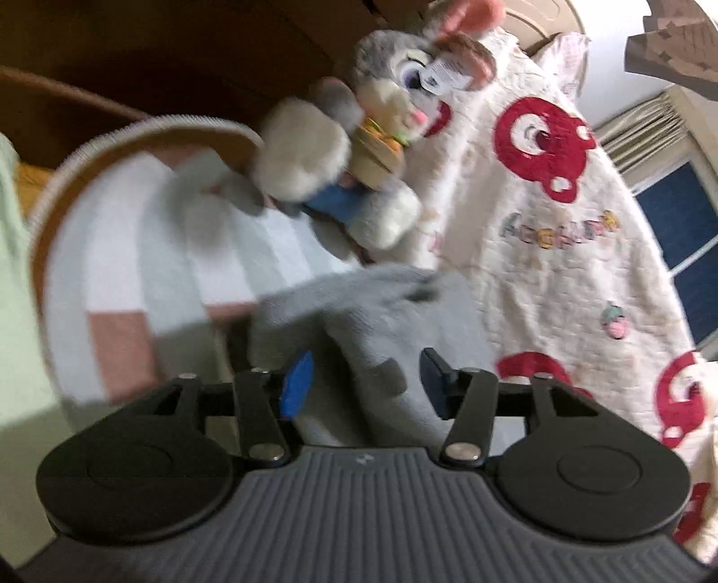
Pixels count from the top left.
Q: Given point (318, 175) and point (388, 18), return the one closer to the camera.
A: Point (388, 18).
Q: In three-dimensional space, how far apart are point (411, 63) and point (318, 175) in inches? Roughly is fine.
A: 9 inches.
Q: Is point (611, 280) out past 30 inches from the camera? Reply YES or NO.
A: NO.
Q: Nearer to camera: point (472, 205), or point (411, 63)?
A: Point (411, 63).
